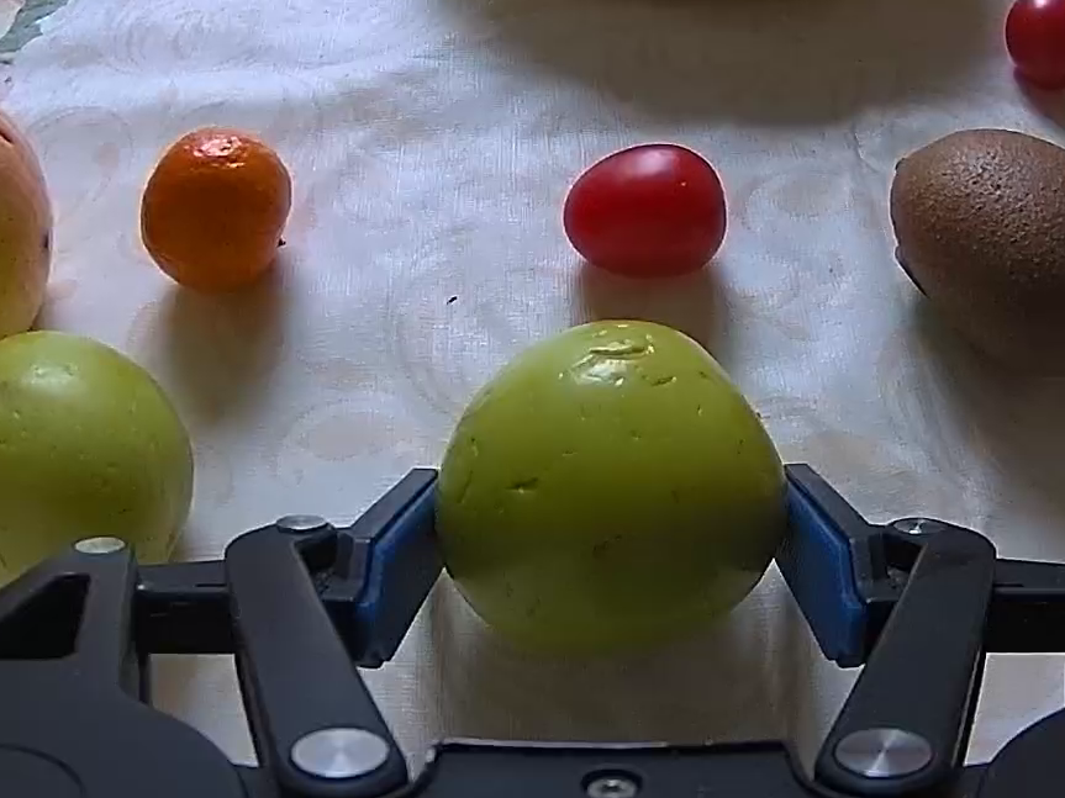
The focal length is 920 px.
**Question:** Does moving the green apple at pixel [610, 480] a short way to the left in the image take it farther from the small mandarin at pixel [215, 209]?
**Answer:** No

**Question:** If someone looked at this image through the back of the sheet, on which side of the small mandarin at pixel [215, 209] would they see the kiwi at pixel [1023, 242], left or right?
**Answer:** Left

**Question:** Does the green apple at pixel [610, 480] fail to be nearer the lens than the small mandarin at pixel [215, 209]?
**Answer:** No

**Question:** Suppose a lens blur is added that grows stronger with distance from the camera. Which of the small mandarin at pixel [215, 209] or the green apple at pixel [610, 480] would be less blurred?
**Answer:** The green apple

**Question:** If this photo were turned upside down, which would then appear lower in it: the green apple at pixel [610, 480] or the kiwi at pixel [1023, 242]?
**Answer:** The kiwi

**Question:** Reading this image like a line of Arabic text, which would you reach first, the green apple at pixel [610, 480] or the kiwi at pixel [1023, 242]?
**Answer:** The kiwi

